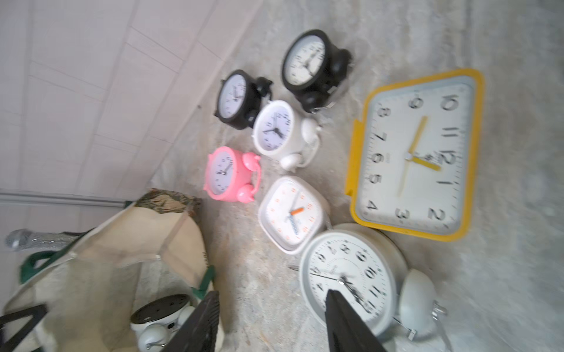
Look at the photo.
Q: how far forward must the claw go to be level with the white twin-bell alarm clock at (162, 316)
Reply in plain English.
A: In the pointing direction, the distance still to close between the jaws and the white twin-bell alarm clock at (162, 316) is 17.8 cm.
Q: how far forward must the claw go to be level with the big white clock at (347, 280)
Reply in plain English.
A: In the pointing direction, the distance still to close between the jaws and the big white clock at (347, 280) is 8.9 cm.
Q: left/right distance from the fingertips to the white twin-bell alarm clock at (162, 316)
Reply in plain English.
A: Seen from the wrist camera, the white twin-bell alarm clock at (162, 316) is offset from the fingertips by 22.7 cm left.
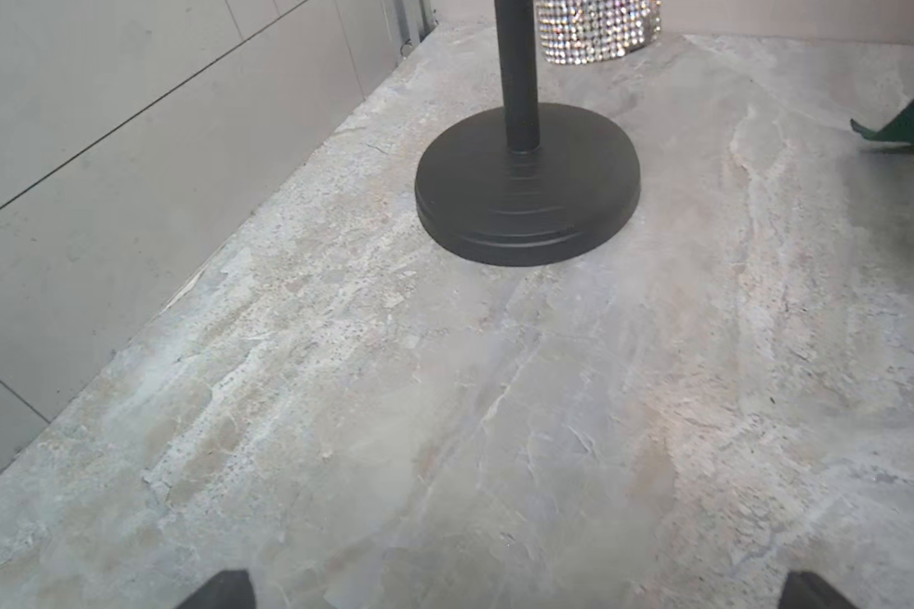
Q: how far forward must the claw go to be level with the mic stand at (528, 187)
Reply in plain English.
A: In the pointing direction, the distance still to close between the jaws and the mic stand at (528, 187) is 18.2 cm.
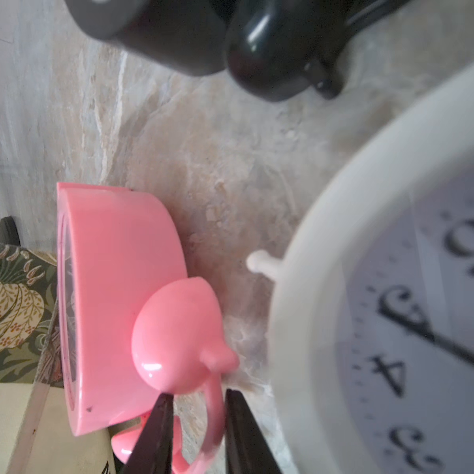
Q: how far forward must the claw go to be level with the pink alarm clock at (116, 286)
Reply in plain English.
A: In the pointing direction, the distance still to close between the jaws and the pink alarm clock at (116, 286) is 1.5 cm.
